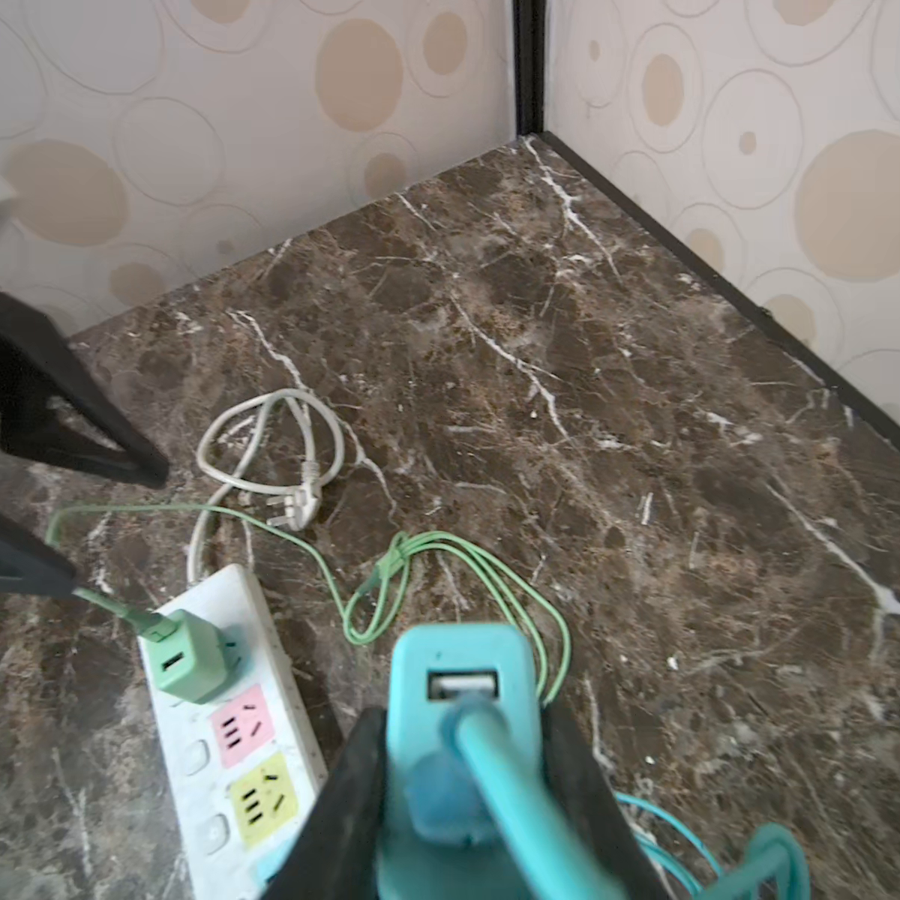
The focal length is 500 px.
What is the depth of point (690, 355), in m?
0.45
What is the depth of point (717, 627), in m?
0.34
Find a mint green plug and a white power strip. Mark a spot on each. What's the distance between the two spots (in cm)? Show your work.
Mint green plug: pixel (190, 667), depth: about 28.5 cm
White power strip: pixel (239, 745), depth: about 30.7 cm
Offset in the image plane: about 5.6 cm
Depth offset = 30.7 - 28.5 = 2.2 cm
Straight-line distance = sqrt(offset in the image plane^2 + depth offset^2) = sqrt(5.6^2 + 2.2^2) = 6.0 cm
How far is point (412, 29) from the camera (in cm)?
56.9
